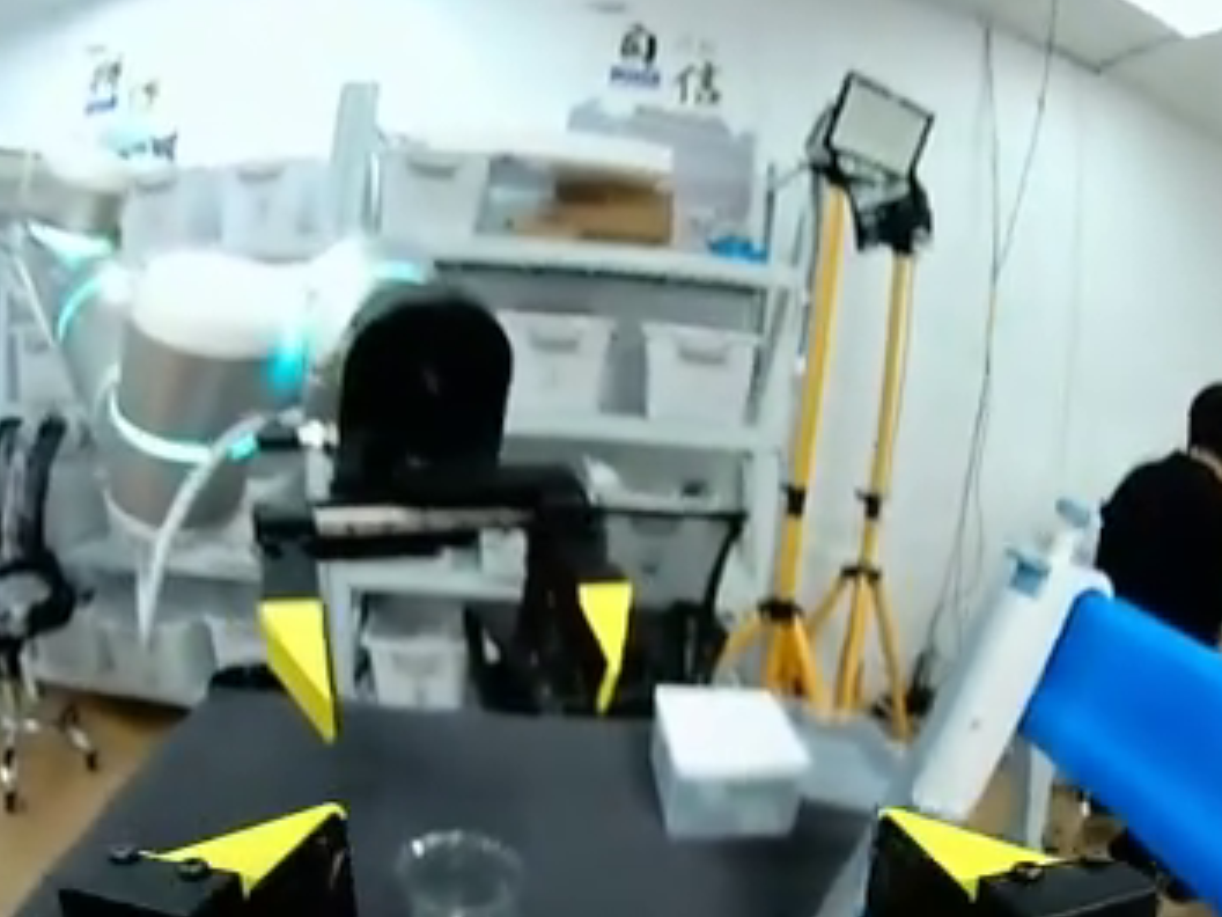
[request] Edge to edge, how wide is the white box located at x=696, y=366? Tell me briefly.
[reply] About 0.26 metres across.
